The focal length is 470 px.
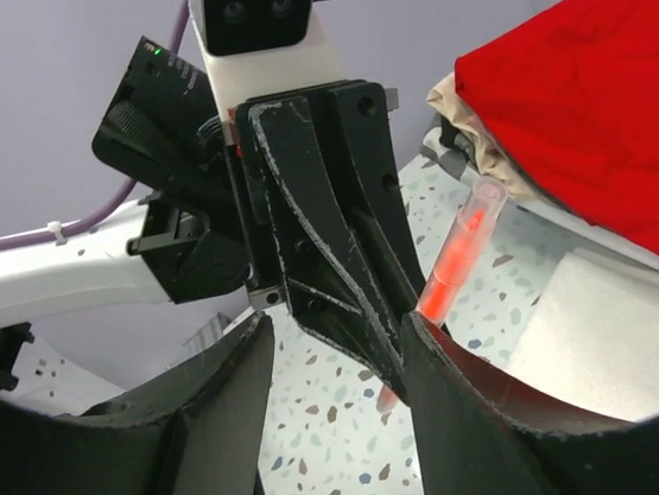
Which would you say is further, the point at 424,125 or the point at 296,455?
the point at 424,125

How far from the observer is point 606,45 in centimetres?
44.7

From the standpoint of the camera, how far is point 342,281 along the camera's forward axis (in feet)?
0.603

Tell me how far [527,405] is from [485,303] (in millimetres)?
500

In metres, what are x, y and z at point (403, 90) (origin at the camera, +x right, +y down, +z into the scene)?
(0.116, -0.246, 0.740)

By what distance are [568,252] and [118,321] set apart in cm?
70.2

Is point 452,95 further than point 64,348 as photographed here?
No

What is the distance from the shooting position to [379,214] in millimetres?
182

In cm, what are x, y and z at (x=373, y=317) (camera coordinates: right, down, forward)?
(1.6, 2.5, 16.5)

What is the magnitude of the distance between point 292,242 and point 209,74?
0.077 metres

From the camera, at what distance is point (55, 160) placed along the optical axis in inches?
24.37

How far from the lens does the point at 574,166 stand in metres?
0.415

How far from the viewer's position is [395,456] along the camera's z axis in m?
0.508

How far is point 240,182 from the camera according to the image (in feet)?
0.673

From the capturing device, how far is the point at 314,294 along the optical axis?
0.208 m

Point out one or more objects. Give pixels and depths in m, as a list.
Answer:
- highlighter (455, 259): 0.119 m

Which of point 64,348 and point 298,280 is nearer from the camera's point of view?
point 298,280
